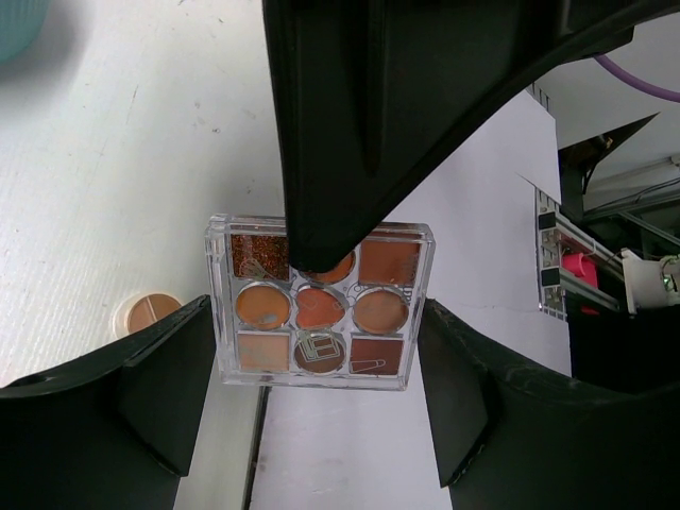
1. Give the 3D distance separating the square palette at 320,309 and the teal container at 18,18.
253 millimetres
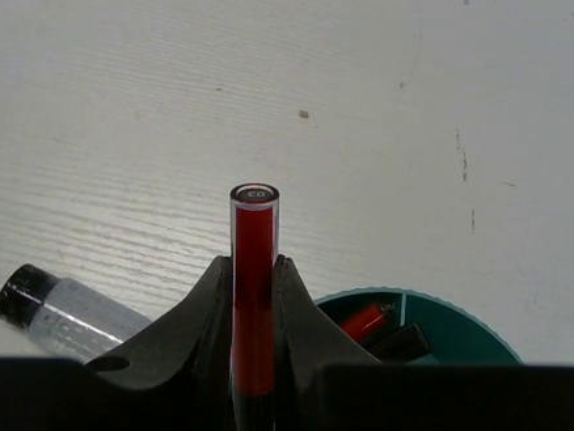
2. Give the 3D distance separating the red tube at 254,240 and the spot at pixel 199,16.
240 millimetres
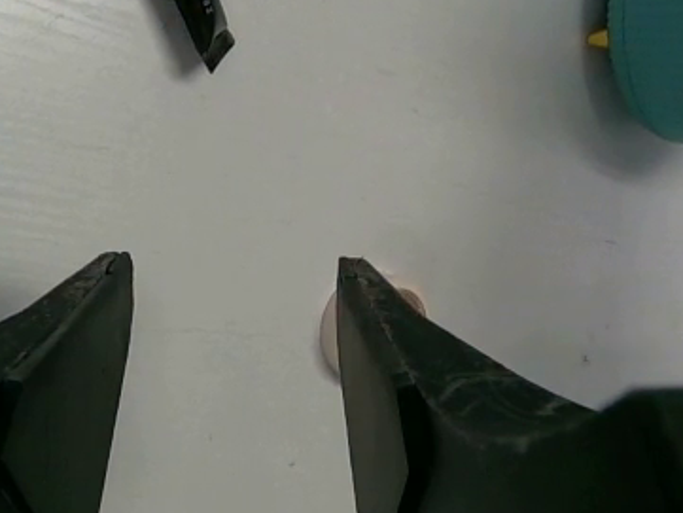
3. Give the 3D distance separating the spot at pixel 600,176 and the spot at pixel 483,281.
105 millimetres
